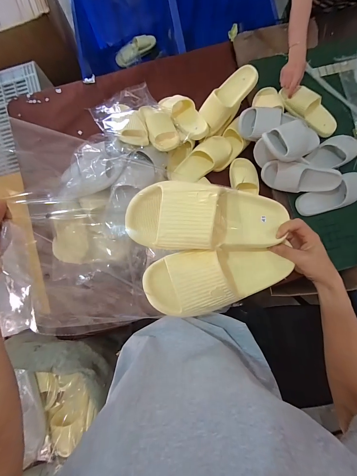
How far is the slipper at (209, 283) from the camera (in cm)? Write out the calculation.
Opposite edges: (142, 281), (293, 270)
Physical size across the line of sight ≈ 24.5 cm
Size in pixels = √((293 − 142)² + (281 − 270)²) = 151 px
Focal length ≈ 220 px
Depth = focal length × physical size ÷ size in pixels = 220 × 24.5 ÷ 151 = 35.7 cm
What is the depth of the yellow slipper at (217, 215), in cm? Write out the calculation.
Opposite edges: (124, 217), (290, 217)
Physical size across the line of sight ≈ 25.5 cm
Size in pixels = 290 − 124 = 166 px
Depth = focal length × physical size ÷ size in pixels = 220 × 25.5 ÷ 166 = 33.8 cm
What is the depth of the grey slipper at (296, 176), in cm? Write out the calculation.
Opposite edges: (260, 174), (341, 181)
Physical size across the line of sight ≈ 28.5 cm
Size in pixels = √((341 − 260)² + (181 − 174)²) = 81 px
Depth = focal length × physical size ÷ size in pixels = 220 × 28.5 ÷ 81 = 77.4 cm
